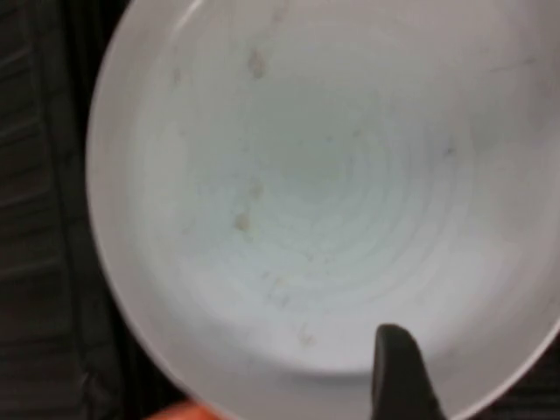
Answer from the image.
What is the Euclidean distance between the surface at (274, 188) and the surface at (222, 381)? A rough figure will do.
8 cm

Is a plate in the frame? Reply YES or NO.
YES

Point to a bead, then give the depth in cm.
Can't see any bead

